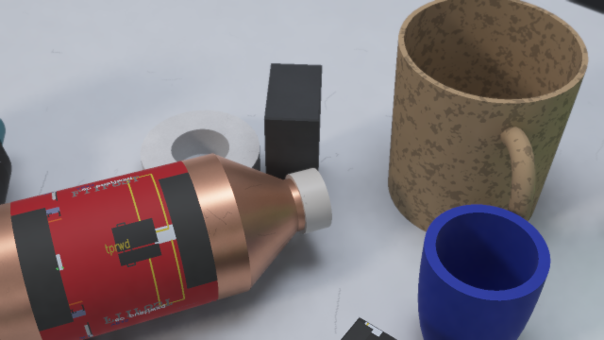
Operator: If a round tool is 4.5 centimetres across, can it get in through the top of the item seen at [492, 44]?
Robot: Yes.
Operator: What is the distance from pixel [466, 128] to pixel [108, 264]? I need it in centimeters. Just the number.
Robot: 16.8
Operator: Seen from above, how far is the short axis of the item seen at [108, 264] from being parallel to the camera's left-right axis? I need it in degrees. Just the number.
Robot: 69
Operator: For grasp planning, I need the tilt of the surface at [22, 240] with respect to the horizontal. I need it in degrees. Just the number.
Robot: 17
